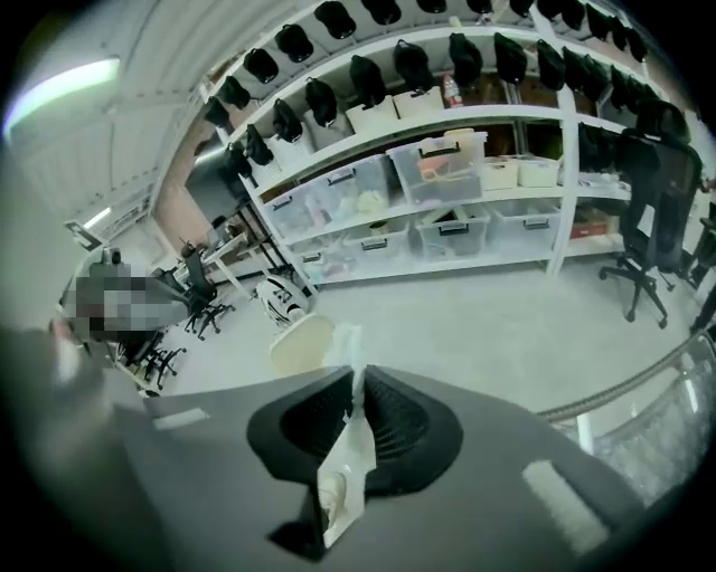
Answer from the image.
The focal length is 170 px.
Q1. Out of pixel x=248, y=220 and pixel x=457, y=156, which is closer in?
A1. pixel x=457, y=156

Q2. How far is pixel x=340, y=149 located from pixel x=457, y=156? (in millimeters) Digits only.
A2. 561

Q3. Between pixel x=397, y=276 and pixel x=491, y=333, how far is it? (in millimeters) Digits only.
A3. 810

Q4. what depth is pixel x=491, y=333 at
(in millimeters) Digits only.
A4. 751

